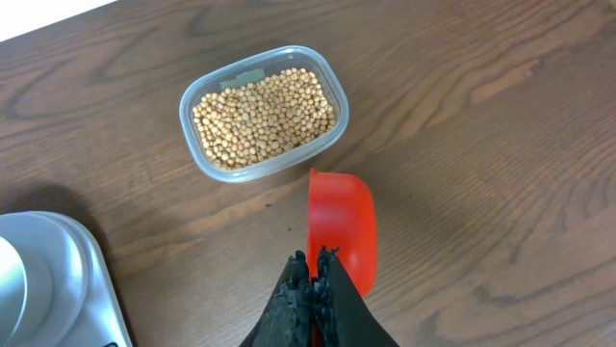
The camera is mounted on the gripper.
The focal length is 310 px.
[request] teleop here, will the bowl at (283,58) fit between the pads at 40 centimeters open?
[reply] Yes.
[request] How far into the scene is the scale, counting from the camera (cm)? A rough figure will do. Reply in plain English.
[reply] Measured from the camera, the scale is 29 centimeters away.
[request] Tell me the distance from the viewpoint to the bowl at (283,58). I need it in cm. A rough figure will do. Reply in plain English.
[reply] Measured from the camera, the bowl at (283,58) is 33 centimeters away.
